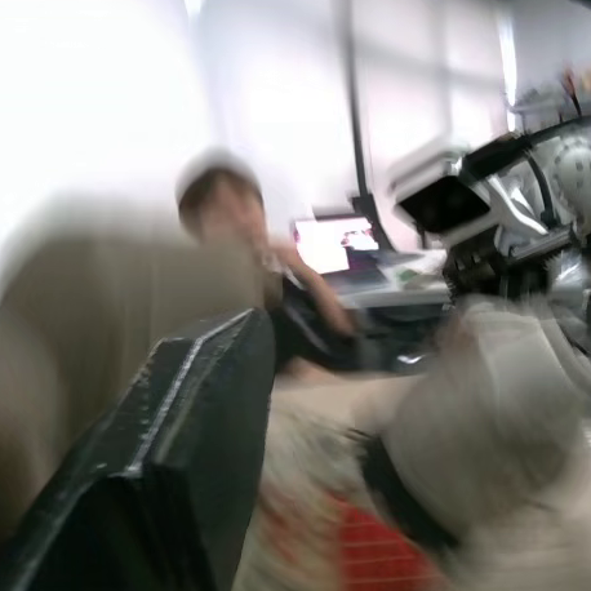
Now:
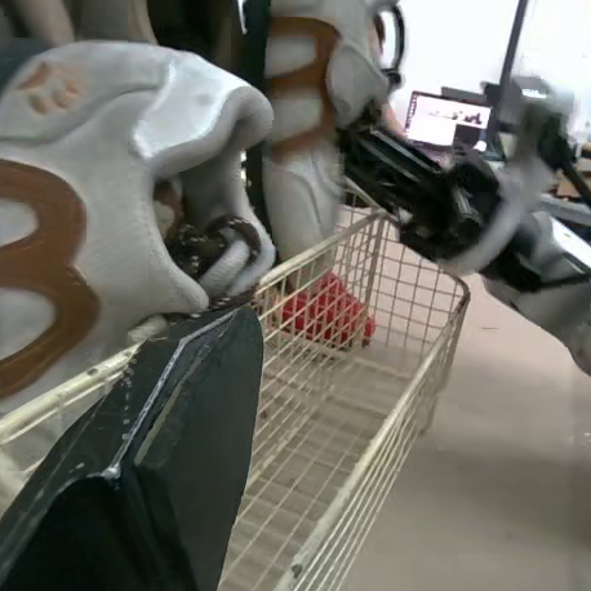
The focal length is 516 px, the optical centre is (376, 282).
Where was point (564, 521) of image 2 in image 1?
out of view
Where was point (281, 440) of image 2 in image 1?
out of view
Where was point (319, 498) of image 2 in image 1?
out of view
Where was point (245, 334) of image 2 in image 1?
on the gripper
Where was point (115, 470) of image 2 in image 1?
on the gripper
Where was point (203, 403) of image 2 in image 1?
on the gripper
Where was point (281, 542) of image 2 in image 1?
out of view
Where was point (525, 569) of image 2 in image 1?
out of view
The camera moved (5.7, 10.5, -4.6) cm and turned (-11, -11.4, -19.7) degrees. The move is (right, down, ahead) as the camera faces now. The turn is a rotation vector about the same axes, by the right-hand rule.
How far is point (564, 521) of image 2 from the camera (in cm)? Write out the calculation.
In image 1: out of view, so can't triangulate
Depth ≈ 28.1 cm
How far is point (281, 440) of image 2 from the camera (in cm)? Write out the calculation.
In image 1: out of view, so can't triangulate
Depth ≈ 30.5 cm
